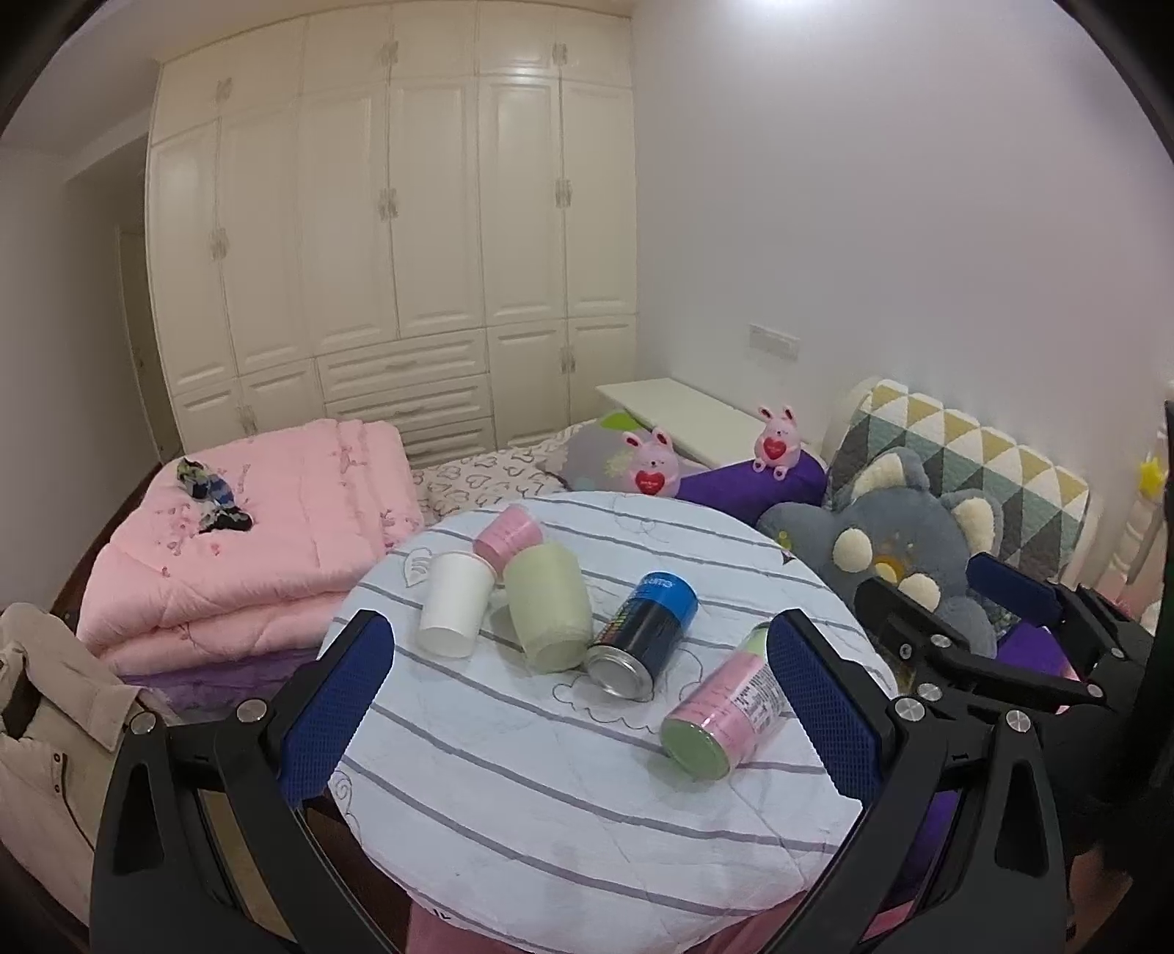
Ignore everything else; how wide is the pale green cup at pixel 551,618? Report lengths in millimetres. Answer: 75 mm
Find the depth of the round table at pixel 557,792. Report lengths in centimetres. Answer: 27.8 cm
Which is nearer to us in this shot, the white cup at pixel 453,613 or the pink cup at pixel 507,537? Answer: the white cup
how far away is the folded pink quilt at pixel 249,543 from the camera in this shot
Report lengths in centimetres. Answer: 79.2 cm
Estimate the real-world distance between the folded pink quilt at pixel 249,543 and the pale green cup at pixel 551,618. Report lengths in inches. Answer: 31.8 in
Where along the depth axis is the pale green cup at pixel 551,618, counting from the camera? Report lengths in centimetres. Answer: 37.5 cm
